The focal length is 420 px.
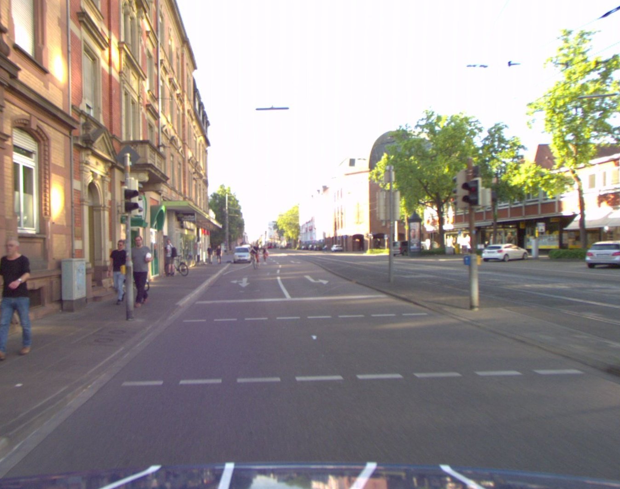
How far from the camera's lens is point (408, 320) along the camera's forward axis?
9857 mm

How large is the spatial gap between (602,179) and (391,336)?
39321mm

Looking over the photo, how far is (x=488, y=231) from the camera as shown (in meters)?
62.7

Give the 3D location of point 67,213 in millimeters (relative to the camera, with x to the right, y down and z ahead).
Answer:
(-6212, -797, 9678)

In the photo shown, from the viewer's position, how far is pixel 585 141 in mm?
35672

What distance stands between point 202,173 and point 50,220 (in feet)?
100

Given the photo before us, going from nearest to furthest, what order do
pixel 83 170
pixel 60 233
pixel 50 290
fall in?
pixel 50 290 → pixel 60 233 → pixel 83 170

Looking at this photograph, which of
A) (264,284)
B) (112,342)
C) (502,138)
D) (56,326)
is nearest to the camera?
(112,342)

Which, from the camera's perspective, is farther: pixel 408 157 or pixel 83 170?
pixel 408 157

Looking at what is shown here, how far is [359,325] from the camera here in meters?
9.23

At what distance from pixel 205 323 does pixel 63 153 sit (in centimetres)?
555

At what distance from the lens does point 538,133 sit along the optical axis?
3561cm

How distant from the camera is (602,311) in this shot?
1099 centimetres

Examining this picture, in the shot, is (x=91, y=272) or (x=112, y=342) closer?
(x=112, y=342)

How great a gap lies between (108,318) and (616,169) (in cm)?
4165

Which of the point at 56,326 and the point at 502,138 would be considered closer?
the point at 56,326

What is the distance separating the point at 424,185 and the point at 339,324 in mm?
47655

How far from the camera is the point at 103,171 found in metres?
12.1

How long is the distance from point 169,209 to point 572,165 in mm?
29615

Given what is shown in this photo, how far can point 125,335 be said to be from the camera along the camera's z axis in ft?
25.7

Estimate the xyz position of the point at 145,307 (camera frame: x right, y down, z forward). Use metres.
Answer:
(-4.61, 1.75, 10.86)

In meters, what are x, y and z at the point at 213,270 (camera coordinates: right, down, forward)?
(-6.95, 1.79, 28.14)

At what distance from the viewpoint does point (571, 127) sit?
3470 centimetres
